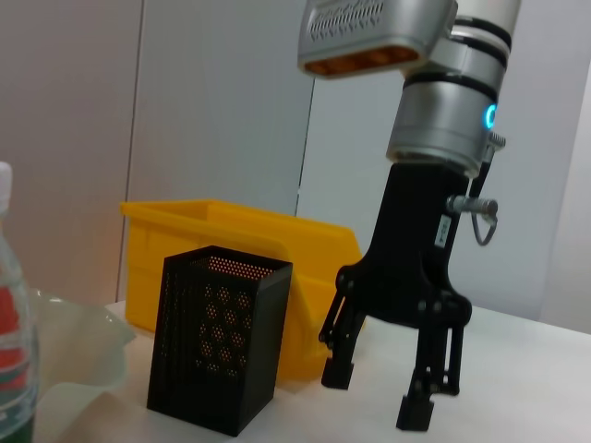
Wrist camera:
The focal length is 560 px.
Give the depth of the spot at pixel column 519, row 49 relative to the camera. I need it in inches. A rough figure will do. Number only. 32
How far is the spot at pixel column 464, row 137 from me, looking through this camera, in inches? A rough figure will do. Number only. 12
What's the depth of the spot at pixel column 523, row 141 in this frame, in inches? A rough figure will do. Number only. 32
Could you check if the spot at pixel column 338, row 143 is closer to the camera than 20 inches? no
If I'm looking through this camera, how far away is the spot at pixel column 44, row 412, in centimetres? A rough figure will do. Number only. 30
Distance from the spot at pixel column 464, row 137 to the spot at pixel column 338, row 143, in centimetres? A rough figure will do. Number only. 62
